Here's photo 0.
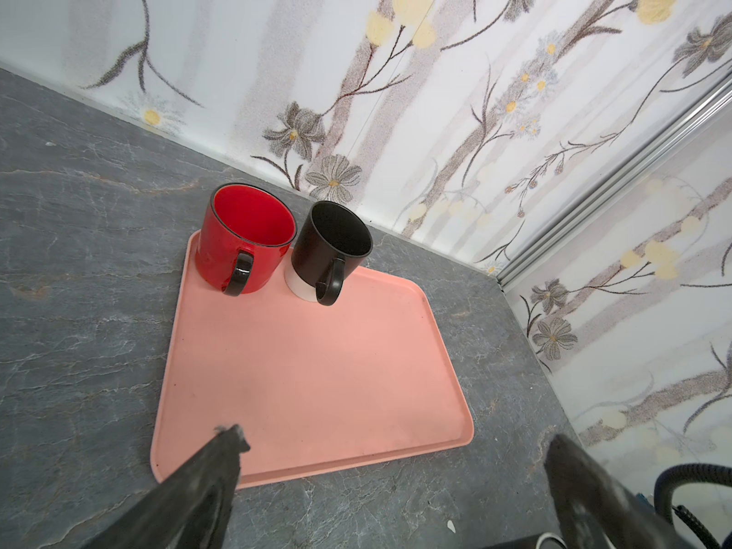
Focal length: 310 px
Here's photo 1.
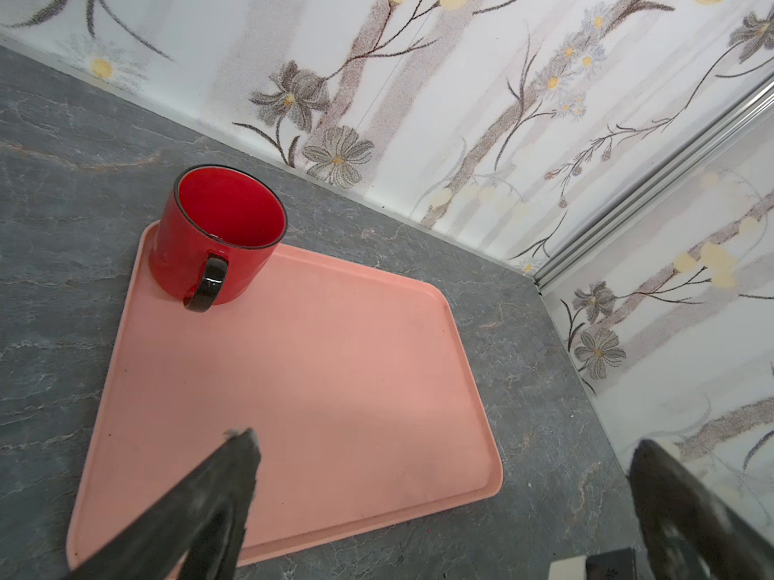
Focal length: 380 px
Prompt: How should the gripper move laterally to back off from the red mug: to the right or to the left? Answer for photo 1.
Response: Right

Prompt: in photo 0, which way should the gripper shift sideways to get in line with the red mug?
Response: Left

